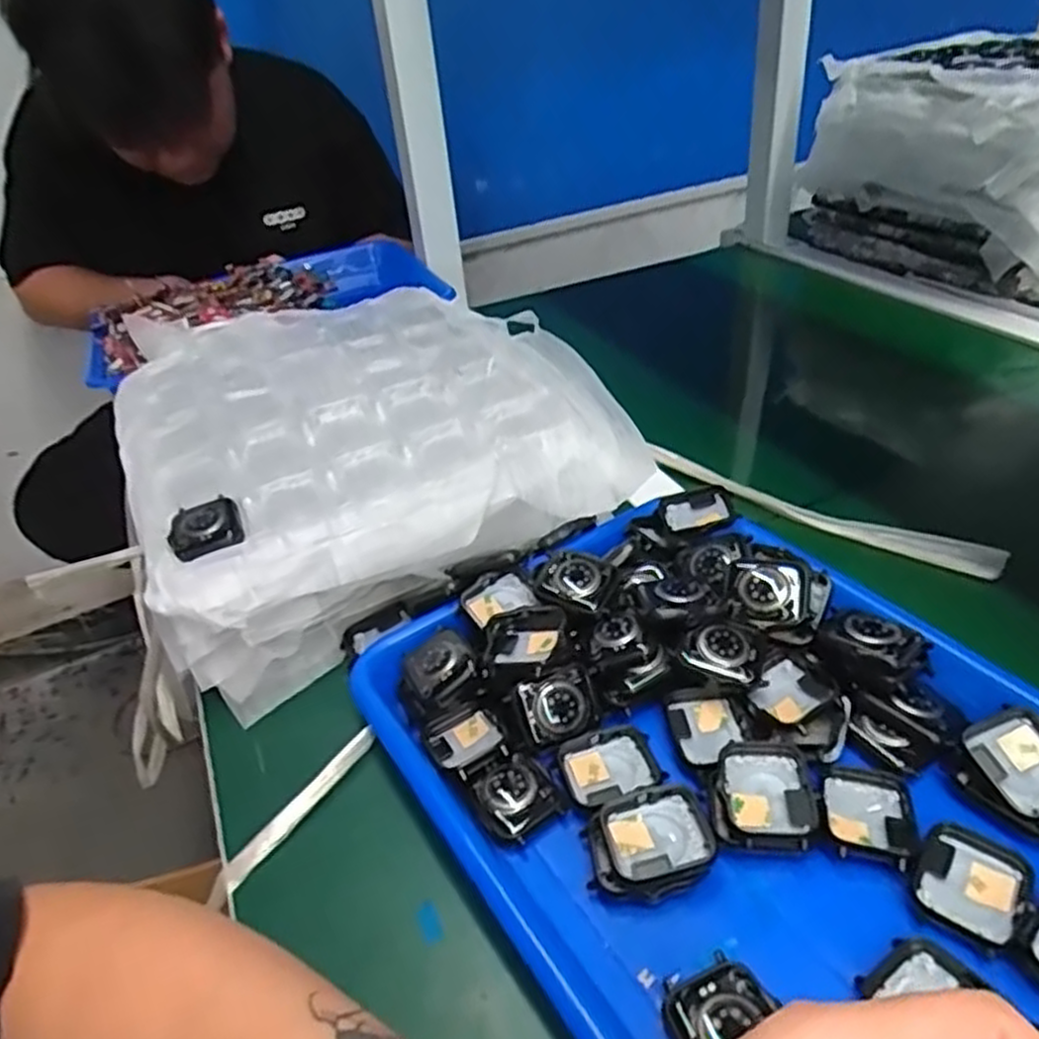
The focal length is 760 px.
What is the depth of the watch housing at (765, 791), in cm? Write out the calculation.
Edge pixels: (710, 797), (817, 797)
True size ~ 4.6 cm
Size in the image = 817 - 710 = 107 px
Distance = focal length * true size / size in the image = 760 * 4.6 / 107 = 32.7 cm
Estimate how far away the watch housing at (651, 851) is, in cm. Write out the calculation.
Edge pixels: (587, 841), (716, 842)
True size ~ 5.4 cm
Size in the image = sqrt((716 - 587)**2 + (842 - 841)**2) = 129 px
Distance = focal length * true size / size in the image = 760 * 5.4 / 129 = 31.8 cm
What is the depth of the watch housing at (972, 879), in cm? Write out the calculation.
Edge pixels: (917, 856), (1028, 915)
True size ~ 4.9 cm
Size in the image = sqrt((1028 - 917)**2 + (915 - 856)**2) = 126 px
Distance = focal length * true size / size in the image = 760 * 4.9 / 126 = 29.6 cm
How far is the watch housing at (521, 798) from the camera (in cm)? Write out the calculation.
Edge pixels: (482, 823), (546, 772)
True size ~ 3.7 cm
Size in the image = sqrt((546 - 482)**2 + (823 - 772)**2) = 82 px
Distance = focal length * true size / size in the image = 760 * 3.7 / 82 = 34.3 cm
